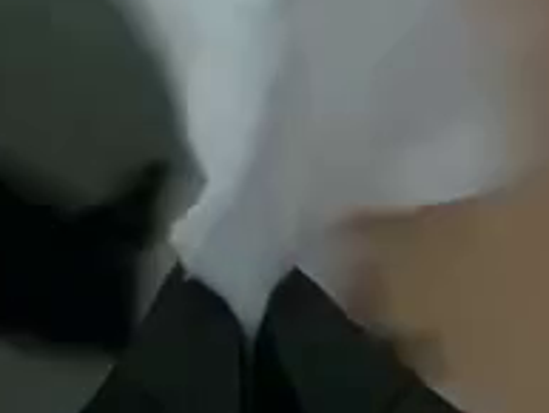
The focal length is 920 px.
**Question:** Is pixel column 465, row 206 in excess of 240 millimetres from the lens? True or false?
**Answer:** true

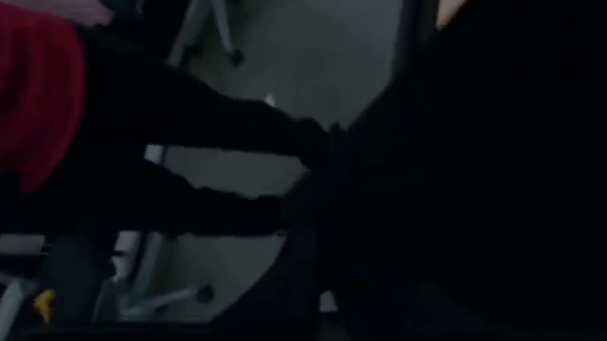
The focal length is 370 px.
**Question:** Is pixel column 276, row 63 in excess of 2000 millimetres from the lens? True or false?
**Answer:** false

